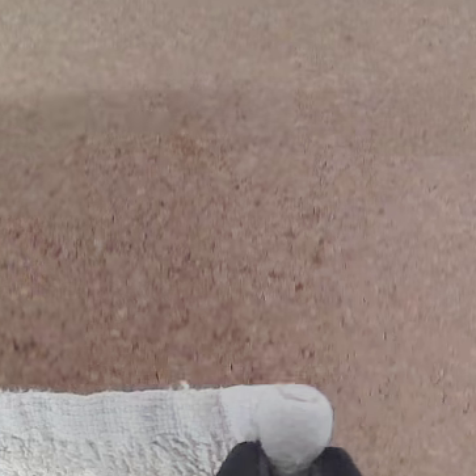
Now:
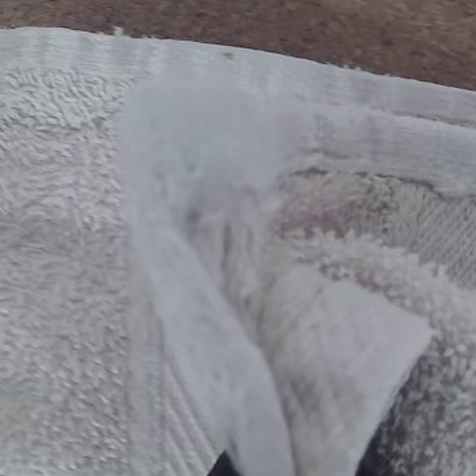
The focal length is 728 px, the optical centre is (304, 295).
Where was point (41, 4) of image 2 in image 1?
out of view
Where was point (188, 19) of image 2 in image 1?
out of view
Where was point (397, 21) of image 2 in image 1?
out of view
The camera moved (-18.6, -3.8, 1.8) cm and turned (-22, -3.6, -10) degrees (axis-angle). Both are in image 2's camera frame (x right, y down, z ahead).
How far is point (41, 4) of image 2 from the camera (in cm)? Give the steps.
In image 1: out of view, so can't triangulate
Depth ≈ 12.8 cm
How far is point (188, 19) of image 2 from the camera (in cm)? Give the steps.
In image 1: out of view, so can't triangulate
Depth ≈ 13.0 cm
